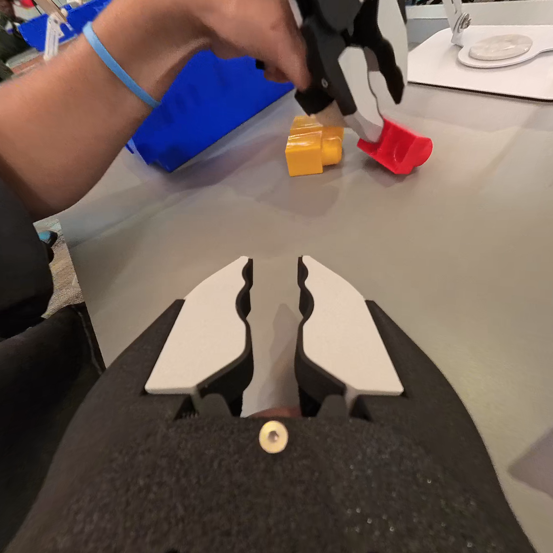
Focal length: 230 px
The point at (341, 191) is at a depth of 0.24 metres.
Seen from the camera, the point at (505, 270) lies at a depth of 0.16 metres.
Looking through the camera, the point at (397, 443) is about 0.05 metres away.
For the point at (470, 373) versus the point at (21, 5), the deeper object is the point at (21, 5).
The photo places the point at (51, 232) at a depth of 1.68 metres.
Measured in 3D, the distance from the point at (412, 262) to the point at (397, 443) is 0.16 metres.
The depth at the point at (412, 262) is 0.18 metres.
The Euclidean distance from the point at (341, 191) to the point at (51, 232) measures 2.24 metres.
